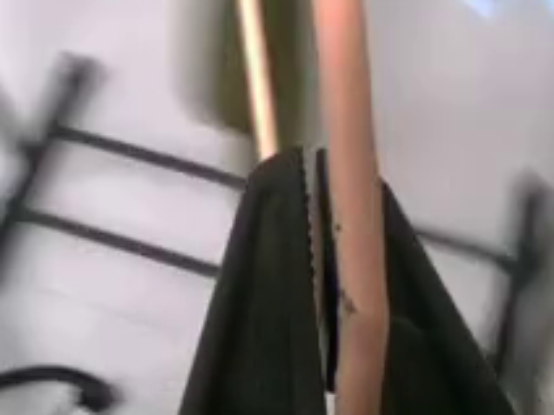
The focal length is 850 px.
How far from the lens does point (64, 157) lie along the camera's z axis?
1.284 meters

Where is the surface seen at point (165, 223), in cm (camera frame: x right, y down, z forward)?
(-16.5, 2.3, 124.1)

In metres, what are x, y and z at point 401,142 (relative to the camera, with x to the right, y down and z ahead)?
(0.188, -0.100, 1.296)

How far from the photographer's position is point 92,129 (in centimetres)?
130.8

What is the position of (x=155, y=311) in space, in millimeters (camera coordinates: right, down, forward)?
(-174, 149, 1193)

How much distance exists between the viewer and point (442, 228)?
1243 mm

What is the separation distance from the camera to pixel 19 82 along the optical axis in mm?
1341

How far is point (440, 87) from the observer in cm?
134.5

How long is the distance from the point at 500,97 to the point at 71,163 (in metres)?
0.680

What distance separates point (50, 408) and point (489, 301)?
2.068 feet

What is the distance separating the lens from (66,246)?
4.031ft

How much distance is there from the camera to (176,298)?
1200 mm

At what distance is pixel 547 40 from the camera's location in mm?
1391

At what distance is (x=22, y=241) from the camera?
4.038ft

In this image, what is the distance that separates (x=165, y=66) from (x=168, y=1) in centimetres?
13.1
